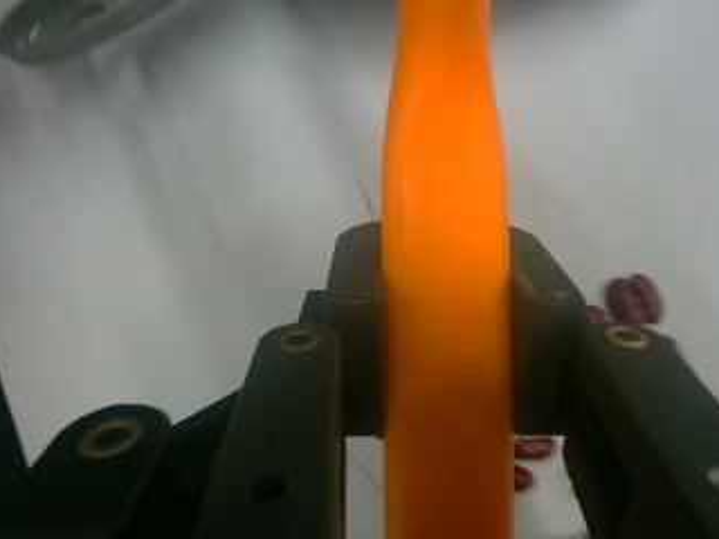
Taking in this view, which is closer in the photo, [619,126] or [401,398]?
[401,398]

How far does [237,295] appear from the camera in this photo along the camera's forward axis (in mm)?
189

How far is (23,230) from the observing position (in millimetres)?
213

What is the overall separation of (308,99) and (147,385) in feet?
0.415

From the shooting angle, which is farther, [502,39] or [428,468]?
[502,39]

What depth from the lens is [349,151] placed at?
190 millimetres

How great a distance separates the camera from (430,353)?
6.7 centimetres

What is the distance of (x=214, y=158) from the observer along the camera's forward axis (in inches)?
7.90

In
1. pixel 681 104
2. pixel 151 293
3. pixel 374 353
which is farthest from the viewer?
pixel 151 293

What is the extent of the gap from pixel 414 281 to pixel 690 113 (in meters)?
0.159

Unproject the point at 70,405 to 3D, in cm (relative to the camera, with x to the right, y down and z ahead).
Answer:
(-11.0, 5.2, 19.5)

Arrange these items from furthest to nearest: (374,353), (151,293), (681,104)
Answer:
1. (151,293)
2. (681,104)
3. (374,353)

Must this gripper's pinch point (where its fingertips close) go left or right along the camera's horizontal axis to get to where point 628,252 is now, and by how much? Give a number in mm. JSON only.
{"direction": "right", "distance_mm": 76}

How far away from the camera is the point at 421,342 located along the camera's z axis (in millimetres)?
67

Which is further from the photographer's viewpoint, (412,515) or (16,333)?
(16,333)

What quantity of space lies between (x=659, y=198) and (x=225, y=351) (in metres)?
0.166

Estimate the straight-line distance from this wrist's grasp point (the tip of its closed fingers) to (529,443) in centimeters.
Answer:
8.0

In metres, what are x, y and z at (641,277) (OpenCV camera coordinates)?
(0.097, 0.003, 0.160)

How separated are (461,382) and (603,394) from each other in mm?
18

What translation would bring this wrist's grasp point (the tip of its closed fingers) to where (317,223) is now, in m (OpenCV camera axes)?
(-0.033, -0.024, 0.076)

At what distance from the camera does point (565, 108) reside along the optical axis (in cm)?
17.5

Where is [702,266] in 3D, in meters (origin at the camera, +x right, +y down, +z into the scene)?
(0.117, -0.001, 0.157)

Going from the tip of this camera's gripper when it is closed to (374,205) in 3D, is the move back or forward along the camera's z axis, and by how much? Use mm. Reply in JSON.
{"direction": "forward", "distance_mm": 73}

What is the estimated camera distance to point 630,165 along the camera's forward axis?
167 millimetres

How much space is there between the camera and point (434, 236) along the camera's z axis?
6.8cm

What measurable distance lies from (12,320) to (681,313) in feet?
0.829

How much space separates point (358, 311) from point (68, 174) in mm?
197
